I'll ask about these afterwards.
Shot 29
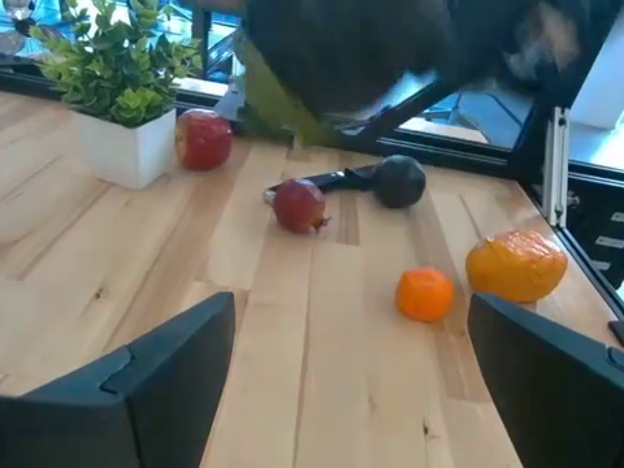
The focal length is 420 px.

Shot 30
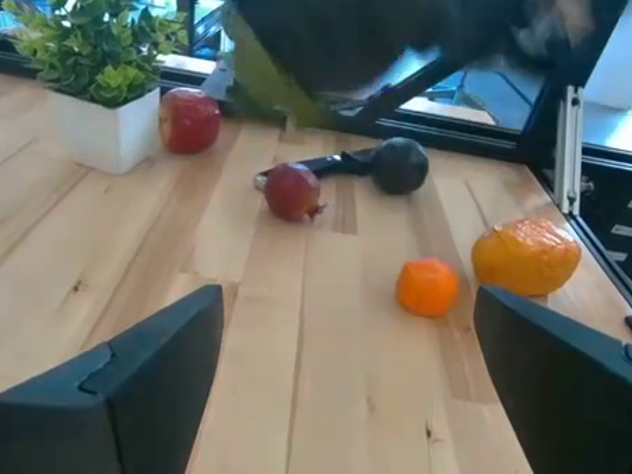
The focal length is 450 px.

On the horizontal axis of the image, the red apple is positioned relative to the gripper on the left.
